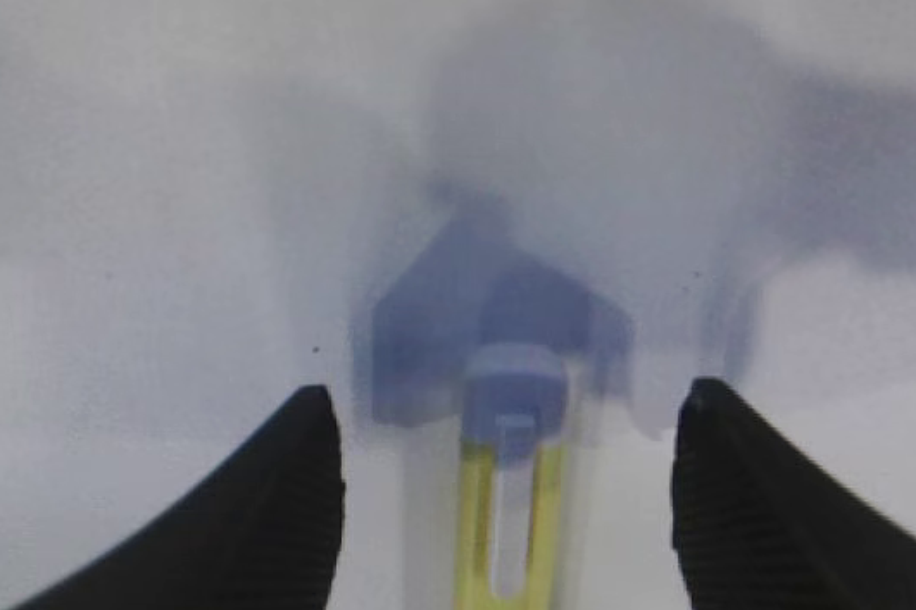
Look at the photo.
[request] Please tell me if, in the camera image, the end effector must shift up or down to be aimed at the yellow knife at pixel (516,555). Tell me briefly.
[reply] Down from the camera's view.
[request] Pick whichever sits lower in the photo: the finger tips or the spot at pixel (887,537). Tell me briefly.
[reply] In the photo, the spot at pixel (887,537) appears lower than the finger tips.
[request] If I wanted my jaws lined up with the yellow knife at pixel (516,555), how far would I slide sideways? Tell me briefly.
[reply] About 2 millimetres to the right, I think.
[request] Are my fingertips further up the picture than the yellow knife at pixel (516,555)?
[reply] Yes.
